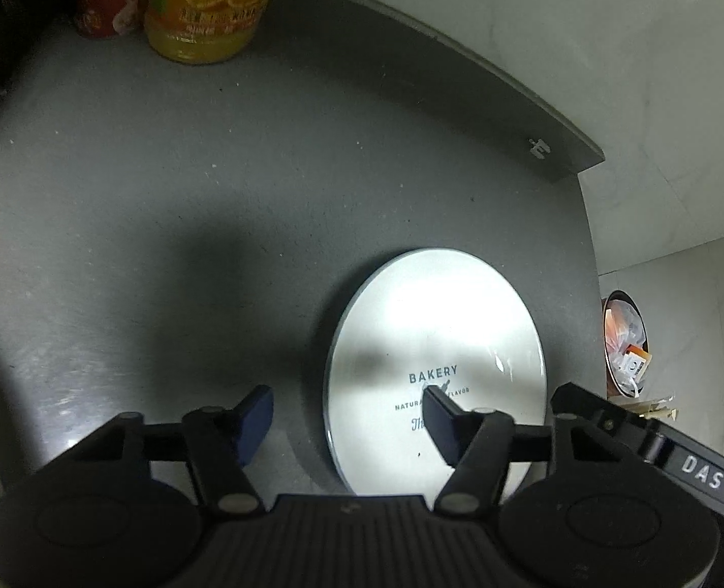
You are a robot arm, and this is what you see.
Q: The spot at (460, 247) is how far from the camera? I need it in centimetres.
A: 28.2 centimetres
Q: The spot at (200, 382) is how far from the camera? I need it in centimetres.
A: 17.3 centimetres
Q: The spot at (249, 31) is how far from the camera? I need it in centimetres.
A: 20.0 centimetres
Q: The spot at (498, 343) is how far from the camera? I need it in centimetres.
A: 25.3 centimetres
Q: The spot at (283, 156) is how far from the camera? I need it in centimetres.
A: 22.4 centimetres
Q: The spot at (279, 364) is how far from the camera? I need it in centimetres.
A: 19.6 centimetres
